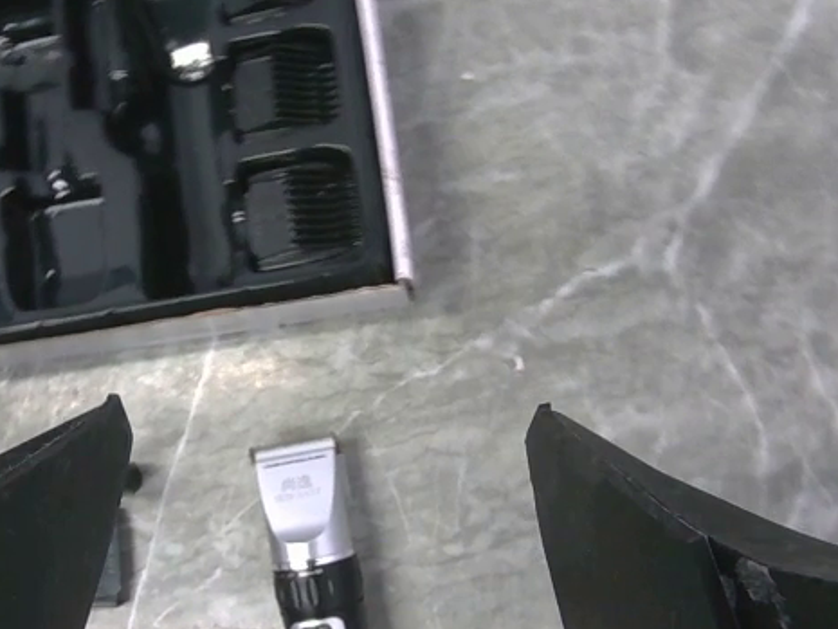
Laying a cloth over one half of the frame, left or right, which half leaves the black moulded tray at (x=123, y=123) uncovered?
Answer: Right
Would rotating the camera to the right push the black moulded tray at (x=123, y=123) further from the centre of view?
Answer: Yes
